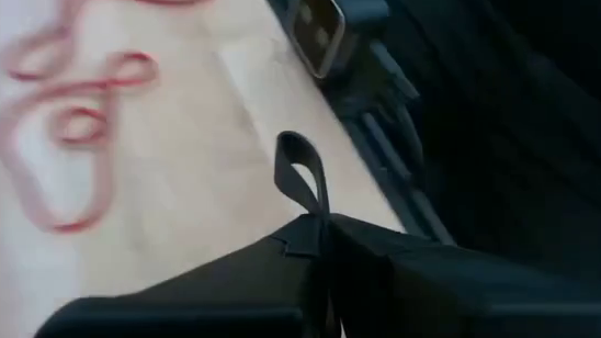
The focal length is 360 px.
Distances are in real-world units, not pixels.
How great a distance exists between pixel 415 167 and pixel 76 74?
0.613ft

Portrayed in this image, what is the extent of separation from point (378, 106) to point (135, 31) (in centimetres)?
14.8

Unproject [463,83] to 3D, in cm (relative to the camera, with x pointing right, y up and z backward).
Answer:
(20.8, 10.9, -46.0)

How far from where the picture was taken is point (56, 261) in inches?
5.66

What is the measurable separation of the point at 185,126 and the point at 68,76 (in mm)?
72

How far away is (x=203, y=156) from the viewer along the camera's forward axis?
17.5 cm

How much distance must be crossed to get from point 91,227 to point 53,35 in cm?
12.2

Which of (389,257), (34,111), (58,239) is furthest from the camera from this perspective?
(34,111)

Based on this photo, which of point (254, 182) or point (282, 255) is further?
point (254, 182)

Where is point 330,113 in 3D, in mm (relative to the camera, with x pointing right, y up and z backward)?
(16, 30, -196)

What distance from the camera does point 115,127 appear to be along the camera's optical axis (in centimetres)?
17.5

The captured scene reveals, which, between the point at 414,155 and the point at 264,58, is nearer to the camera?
the point at 414,155

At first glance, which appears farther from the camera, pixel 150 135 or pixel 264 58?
pixel 264 58

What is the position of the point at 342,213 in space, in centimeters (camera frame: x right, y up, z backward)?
(2.0, -2.1, -17.1)

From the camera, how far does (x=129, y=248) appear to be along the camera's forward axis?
0.15 m

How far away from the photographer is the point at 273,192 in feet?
0.56

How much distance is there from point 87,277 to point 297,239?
0.11 metres

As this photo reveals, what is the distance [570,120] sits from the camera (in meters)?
0.40

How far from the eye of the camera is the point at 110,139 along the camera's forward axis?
0.17 meters

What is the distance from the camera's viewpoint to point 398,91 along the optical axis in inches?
6.64

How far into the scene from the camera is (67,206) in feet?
0.51

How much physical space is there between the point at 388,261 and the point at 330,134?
13.2 centimetres

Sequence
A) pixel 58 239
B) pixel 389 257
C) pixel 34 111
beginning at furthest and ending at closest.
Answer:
pixel 34 111 → pixel 58 239 → pixel 389 257
